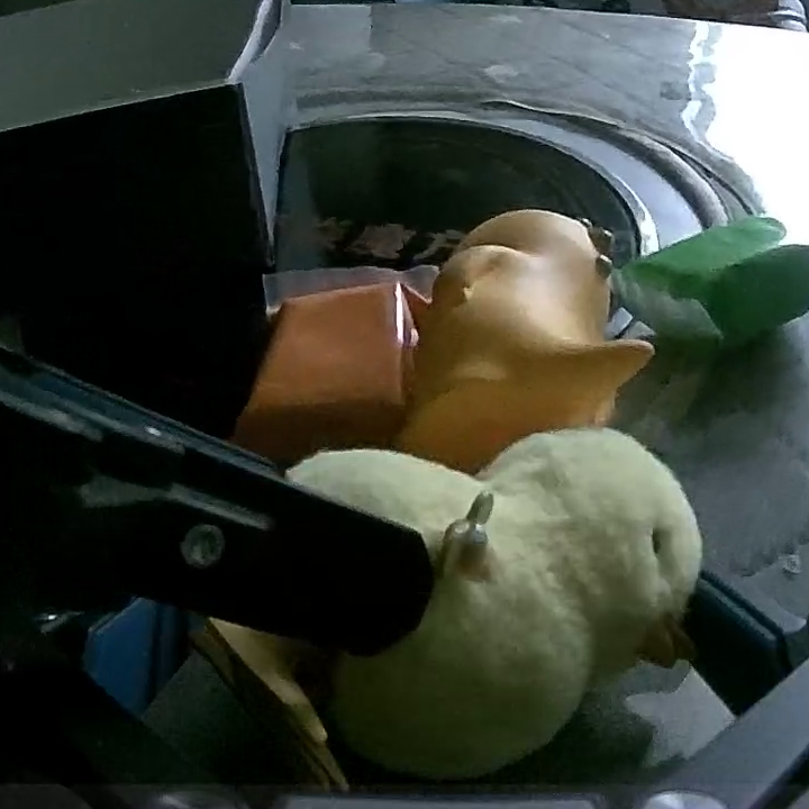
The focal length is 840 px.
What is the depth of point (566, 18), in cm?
53.7
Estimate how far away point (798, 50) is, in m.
0.480
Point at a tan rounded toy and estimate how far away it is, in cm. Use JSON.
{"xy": [515, 352], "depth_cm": 17.2}
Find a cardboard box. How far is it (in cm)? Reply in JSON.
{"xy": [72, 174], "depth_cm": 25.5}
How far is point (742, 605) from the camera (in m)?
0.114
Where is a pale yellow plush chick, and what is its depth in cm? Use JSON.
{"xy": [564, 554], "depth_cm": 11.9}
